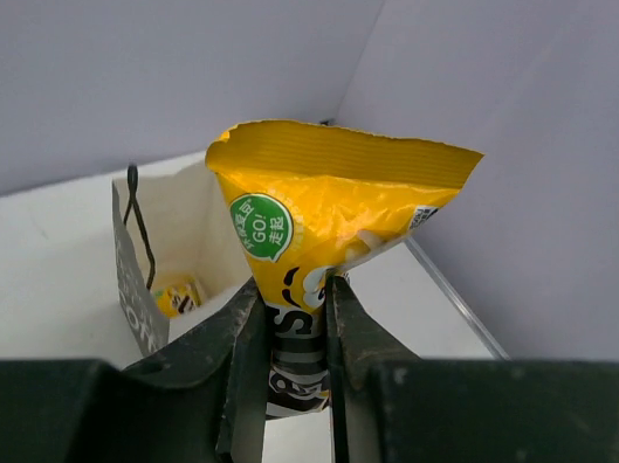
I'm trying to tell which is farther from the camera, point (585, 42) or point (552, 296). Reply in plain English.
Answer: Of point (585, 42) and point (552, 296), the more remote from the camera is point (552, 296).
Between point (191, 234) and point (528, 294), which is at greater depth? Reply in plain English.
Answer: Checking point (191, 234) against point (528, 294), the farther from the camera turns out to be point (528, 294).
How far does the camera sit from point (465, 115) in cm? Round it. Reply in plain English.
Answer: Point (465, 115) sits 61 centimetres from the camera.
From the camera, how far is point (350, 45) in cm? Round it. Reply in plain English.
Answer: The camera sees point (350, 45) at a depth of 69 centimetres.
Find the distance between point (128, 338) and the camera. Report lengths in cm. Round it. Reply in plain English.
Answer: From the lens, point (128, 338) is about 51 centimetres away.
